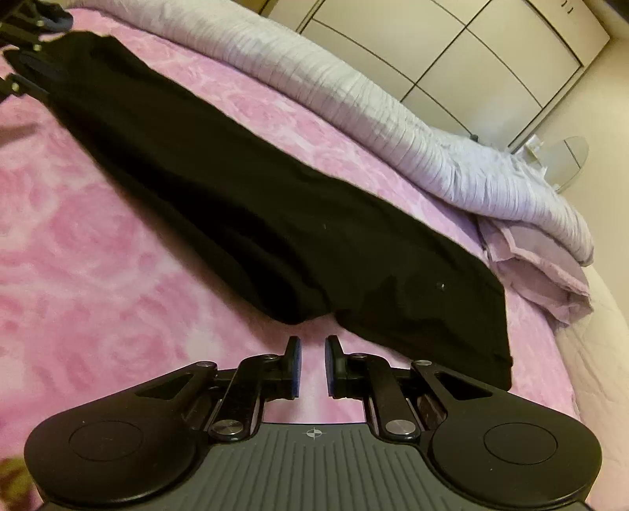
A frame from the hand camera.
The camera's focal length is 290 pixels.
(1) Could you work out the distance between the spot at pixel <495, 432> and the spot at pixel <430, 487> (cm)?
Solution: about 2.2 centimetres
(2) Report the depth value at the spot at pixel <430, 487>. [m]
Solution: about 0.039 metres
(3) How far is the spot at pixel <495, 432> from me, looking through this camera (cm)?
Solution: about 4.9 centimetres
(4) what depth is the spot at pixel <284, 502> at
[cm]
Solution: about 3.8 centimetres
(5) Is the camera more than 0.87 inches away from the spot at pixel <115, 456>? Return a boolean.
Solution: true
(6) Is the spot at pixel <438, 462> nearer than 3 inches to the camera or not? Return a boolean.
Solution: true
